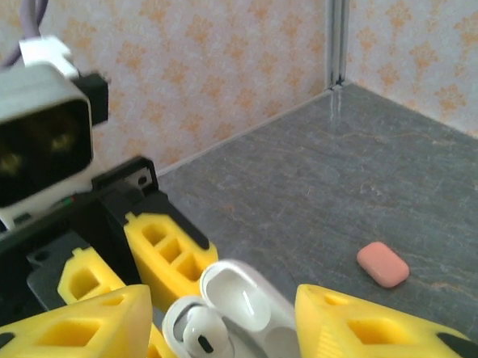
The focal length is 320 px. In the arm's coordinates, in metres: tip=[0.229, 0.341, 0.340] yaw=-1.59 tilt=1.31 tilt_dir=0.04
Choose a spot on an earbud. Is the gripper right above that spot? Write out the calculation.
Earbud: at (207, 342)
Where the gripper would land: (239, 335)
Offset right in the image ≈ -0.010 m
Offset up in the image ≈ -0.003 m
Image right, in the arm's axes = (cos(yaw), sin(yaw)) = (cos(-1.59), sin(-1.59)) = (-0.019, -1.000)
Image up, in the arm's axes = (-sin(yaw), cos(yaw)) = (1.000, -0.019)
Move = offset right × image right + offset up × image up = -0.010 × (-0.019, -1.000) + (-0.003) × (1.000, -0.019) = (-0.003, 0.010) m
Target = tip + move = (0.229, 0.341) + (-0.003, 0.010) = (0.226, 0.351) m
Distance to move = √((-0.003)² + 0.010²) = 0.010 m
Lined up (within 0.02 m)? 0.010 < 0.02, so yes
